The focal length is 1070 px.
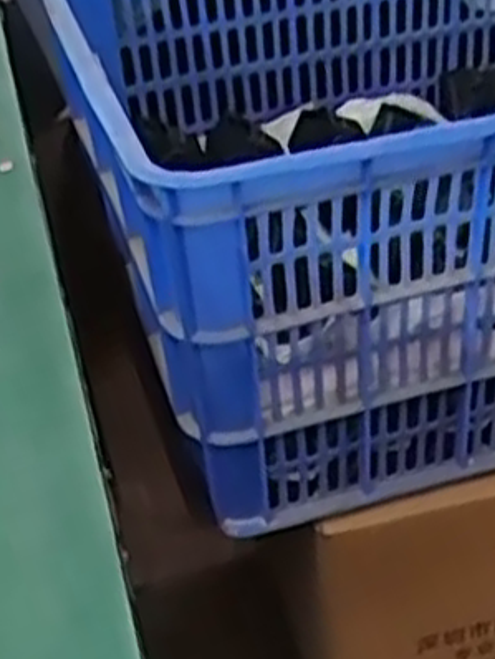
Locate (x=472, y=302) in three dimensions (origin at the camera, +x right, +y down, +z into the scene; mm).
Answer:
(153, -18, 729)

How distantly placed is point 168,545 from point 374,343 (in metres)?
0.690

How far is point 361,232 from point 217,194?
103 mm

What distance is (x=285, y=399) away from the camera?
0.729 meters

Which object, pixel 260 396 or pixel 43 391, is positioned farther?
pixel 260 396

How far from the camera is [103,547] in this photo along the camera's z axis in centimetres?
36.3

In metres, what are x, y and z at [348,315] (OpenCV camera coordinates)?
(0.066, -0.009, 0.707)

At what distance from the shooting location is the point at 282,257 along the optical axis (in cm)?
66.3

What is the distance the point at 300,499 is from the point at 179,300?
0.201m

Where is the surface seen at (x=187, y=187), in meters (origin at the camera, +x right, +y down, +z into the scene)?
(-0.032, -0.077, 0.613)

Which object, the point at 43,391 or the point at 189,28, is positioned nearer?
the point at 43,391

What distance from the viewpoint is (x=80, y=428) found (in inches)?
16.39

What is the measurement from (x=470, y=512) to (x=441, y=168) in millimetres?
282

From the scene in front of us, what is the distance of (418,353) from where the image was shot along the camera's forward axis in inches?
29.31

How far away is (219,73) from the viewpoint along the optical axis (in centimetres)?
95.6

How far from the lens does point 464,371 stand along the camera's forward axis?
76.1 cm

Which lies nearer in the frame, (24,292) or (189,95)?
(24,292)

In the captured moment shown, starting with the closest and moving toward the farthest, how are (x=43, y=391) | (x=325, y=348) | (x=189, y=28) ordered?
1. (x=43, y=391)
2. (x=325, y=348)
3. (x=189, y=28)

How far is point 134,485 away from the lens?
133.2 centimetres

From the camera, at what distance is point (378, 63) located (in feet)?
3.254

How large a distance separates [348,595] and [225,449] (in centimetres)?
19.0

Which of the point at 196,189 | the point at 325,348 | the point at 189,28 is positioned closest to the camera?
the point at 196,189

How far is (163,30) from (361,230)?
35.1cm
